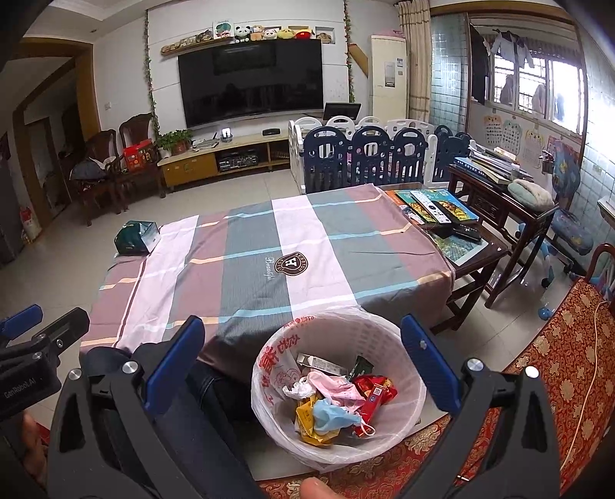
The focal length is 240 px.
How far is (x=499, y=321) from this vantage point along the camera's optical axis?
2.725 ft

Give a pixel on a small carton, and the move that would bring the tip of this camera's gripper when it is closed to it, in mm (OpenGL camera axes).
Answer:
(321, 365), offset (33, -197, -302)

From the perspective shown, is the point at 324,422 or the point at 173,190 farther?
the point at 173,190

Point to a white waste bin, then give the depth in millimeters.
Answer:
[388,333], 397 millimeters

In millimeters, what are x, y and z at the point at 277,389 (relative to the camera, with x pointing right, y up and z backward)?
(-49, -253, -371)

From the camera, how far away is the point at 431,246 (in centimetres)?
57.1

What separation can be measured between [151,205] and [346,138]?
208.7 cm

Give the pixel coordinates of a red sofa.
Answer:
[557, 364]

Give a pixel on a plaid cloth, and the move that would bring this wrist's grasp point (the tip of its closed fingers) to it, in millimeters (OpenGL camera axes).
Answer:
(269, 246), offset (-97, 44, -506)

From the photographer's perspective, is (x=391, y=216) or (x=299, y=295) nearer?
(x=299, y=295)

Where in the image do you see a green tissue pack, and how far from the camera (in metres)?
[137, 237], 0.610 metres

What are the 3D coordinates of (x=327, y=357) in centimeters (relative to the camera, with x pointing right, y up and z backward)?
(4.9, -23.3, -46.9)

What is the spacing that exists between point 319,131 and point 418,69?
1928 mm

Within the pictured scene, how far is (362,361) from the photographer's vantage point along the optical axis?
0.459 meters

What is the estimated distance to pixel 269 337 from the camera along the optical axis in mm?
426

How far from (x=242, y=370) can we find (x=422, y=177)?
2167 millimetres

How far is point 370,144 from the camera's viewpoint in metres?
1.705

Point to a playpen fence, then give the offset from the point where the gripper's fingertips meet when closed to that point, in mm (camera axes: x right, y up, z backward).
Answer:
(365,153), offset (484, 804, -1618)

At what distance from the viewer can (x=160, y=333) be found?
40.4 cm

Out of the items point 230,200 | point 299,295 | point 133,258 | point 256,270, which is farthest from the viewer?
point 230,200

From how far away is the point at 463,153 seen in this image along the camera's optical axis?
1.864 metres

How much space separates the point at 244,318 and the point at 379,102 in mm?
2842

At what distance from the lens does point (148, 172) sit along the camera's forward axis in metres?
2.067
